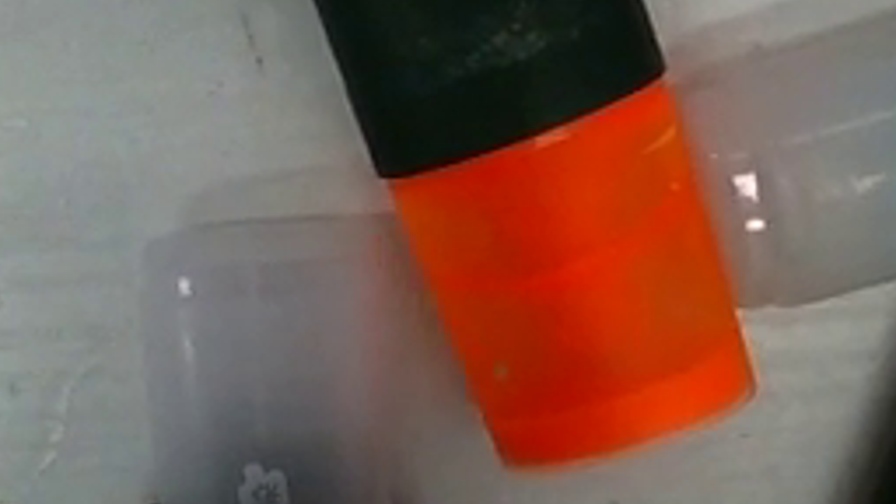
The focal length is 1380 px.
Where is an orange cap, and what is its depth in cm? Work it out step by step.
Location: (568, 257)
Edge pixels: (452, 337), (714, 239)
Size in pixels = sqrt((714 - 452)^2 + (337 - 239)^2) = 280 px
Physical size: about 2.5 cm
Distance = focal length * physical size / size in pixels = 1380 * 2.5 / 280 = 12.3 cm
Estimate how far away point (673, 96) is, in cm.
12.7
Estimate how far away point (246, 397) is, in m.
0.137
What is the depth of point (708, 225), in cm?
12.7
